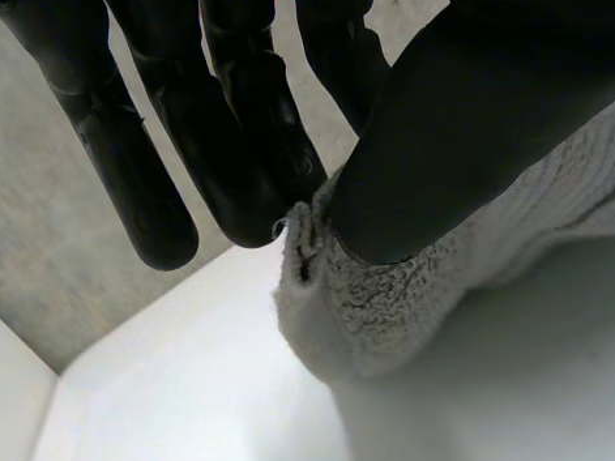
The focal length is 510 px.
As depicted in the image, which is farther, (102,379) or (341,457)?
(102,379)

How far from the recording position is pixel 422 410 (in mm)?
273

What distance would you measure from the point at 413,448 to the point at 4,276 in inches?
23.35

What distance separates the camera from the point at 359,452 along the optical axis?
27.3 cm

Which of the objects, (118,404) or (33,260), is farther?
(33,260)

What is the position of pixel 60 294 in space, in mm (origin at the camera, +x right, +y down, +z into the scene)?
(-326, 85, 673)

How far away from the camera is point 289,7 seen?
0.668m

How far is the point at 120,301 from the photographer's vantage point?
0.697 meters

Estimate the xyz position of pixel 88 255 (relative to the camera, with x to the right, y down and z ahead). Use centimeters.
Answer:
(-28.7, 3.3, 67.1)

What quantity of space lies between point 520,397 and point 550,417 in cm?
1.9

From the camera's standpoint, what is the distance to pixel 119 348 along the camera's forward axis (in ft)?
2.052

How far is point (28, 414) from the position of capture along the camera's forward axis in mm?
561

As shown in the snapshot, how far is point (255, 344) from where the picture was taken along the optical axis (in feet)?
1.452

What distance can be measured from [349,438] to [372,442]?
17 mm

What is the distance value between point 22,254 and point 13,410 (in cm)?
20.1

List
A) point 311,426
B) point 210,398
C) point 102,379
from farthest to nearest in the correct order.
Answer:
point 102,379 > point 210,398 > point 311,426

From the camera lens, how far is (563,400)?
0.763 feet

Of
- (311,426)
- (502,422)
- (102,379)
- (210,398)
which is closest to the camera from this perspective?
(502,422)

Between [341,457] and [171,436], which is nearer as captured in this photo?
[341,457]

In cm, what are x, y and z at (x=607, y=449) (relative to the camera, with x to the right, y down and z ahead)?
(12.3, 9.0, 20.3)

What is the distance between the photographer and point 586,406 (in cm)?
22.3

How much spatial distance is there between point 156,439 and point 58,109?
42.3 cm

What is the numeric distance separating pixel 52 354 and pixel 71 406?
158 millimetres
